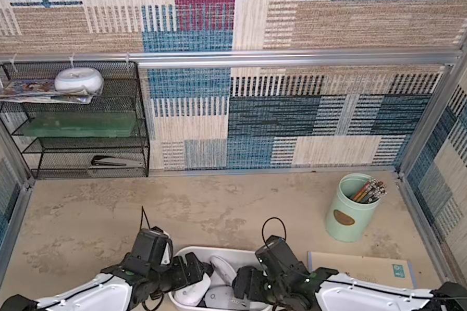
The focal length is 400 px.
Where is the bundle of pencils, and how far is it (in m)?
(372, 190), 0.940 m
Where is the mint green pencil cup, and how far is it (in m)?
(347, 219), 0.994 m
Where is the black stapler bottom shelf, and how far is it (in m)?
(112, 161), 1.112 m
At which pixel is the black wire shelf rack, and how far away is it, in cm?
(55, 145), 117.1 cm
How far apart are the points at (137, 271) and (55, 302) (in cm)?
22.8
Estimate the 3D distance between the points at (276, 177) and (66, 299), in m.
0.830
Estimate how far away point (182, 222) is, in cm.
111.2
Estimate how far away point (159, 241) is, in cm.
75.0
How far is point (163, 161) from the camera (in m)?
1.229
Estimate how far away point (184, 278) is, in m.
0.824
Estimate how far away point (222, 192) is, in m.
1.191
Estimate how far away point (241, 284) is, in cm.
84.3
